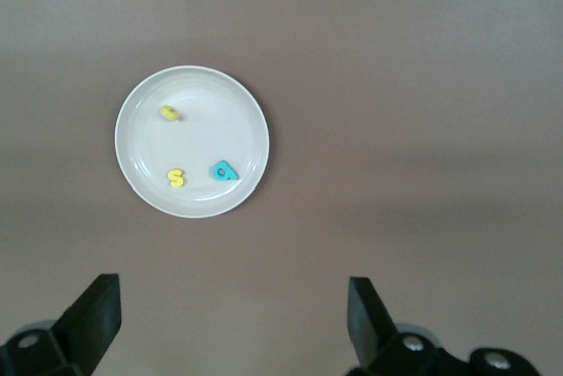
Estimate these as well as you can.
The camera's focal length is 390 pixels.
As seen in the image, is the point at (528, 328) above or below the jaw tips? below
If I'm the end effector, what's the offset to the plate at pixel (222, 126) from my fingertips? left: 4.0 centimeters, up: 4.1 centimeters and forward: 35.7 centimeters
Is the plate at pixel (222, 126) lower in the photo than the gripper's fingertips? no
